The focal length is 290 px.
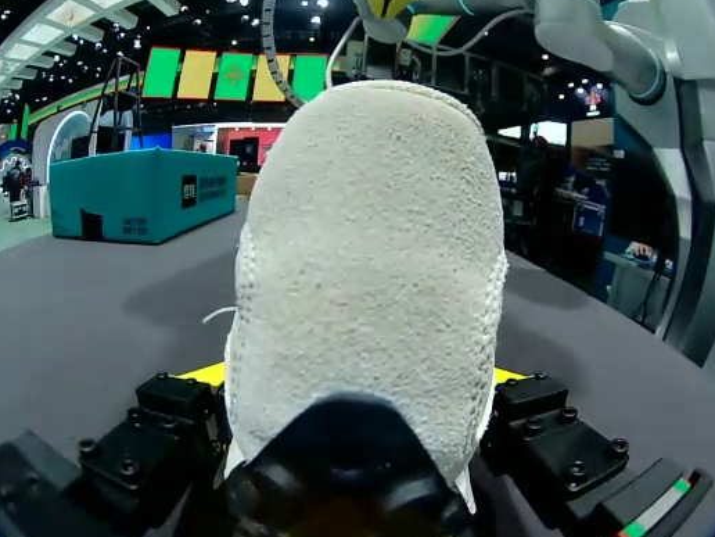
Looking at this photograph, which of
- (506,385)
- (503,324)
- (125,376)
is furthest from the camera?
(503,324)

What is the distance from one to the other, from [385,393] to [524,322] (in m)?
0.236

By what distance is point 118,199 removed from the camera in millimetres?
327

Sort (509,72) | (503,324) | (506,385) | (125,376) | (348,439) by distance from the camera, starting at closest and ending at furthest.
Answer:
1. (348,439)
2. (506,385)
3. (125,376)
4. (503,324)
5. (509,72)

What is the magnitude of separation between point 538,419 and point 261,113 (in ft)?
18.427

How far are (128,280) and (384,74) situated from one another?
8.117ft

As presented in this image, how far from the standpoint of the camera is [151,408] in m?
0.060

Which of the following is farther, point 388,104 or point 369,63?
point 369,63

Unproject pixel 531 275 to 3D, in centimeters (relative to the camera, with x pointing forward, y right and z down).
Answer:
(38.5, 26.0, 1.3)

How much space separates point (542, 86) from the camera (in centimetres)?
203.6

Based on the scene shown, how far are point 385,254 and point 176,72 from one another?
571.5 cm

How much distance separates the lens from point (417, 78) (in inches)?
79.62

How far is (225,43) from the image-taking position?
3597mm

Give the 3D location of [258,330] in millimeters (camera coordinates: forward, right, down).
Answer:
(59, -21, 13)

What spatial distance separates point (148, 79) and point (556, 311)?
569.6 cm

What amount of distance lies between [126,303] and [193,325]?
0.080m

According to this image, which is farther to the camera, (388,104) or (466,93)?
(466,93)

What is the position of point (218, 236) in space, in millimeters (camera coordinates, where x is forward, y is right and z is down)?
(447, -231, -51)

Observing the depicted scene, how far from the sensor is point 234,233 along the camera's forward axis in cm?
47.8

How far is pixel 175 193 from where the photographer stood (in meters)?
0.393

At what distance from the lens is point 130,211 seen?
1.105ft

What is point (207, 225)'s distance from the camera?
520mm

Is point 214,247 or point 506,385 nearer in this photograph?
point 506,385
